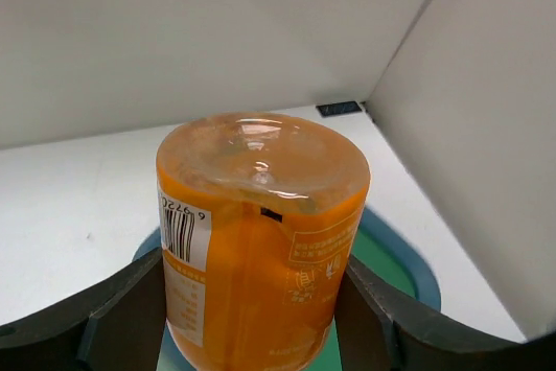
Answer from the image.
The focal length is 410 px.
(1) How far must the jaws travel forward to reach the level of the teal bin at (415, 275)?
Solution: Roughly 105 mm.
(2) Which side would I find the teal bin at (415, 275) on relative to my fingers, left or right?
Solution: Right.
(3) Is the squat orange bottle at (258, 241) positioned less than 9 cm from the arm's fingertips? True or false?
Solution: True.
